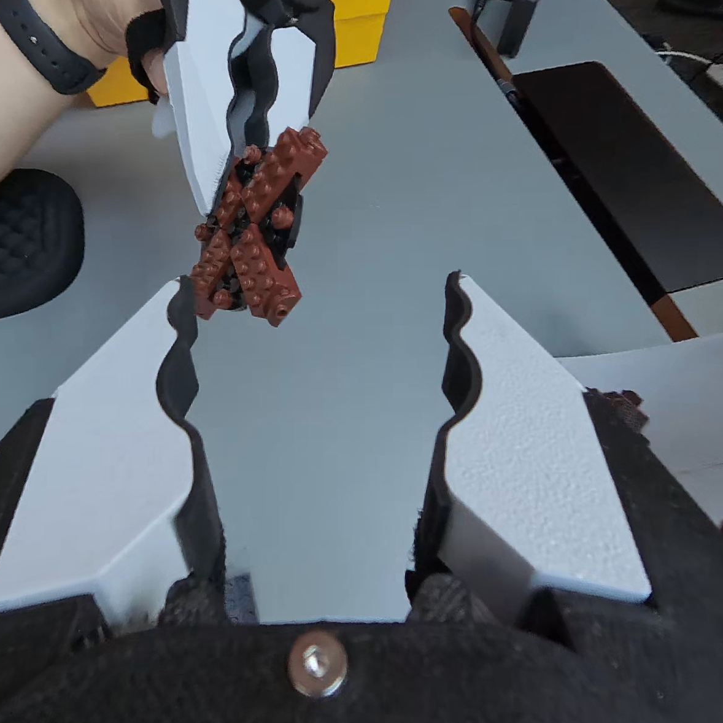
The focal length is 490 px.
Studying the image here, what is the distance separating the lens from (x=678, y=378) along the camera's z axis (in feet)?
0.995

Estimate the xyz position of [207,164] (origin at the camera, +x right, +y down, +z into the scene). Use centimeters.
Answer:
(-6.1, -7.9, 18.3)

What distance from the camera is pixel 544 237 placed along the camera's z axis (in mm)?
391

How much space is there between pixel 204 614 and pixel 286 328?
0.289m

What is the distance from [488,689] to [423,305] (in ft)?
1.035

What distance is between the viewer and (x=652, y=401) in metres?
0.302

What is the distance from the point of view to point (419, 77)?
17.91 inches

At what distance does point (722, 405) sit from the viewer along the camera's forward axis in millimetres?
275

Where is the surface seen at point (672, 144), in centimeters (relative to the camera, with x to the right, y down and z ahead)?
(27.3, -19.6, 44.2)

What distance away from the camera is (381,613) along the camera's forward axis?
0.280m

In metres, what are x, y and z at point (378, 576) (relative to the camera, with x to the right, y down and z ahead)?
(0.008, 0.116, 0.287)

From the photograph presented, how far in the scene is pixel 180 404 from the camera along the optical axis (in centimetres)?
10.1

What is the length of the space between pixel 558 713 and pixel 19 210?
419 mm

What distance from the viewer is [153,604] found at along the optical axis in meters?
0.071

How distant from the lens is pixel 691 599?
0.065 metres
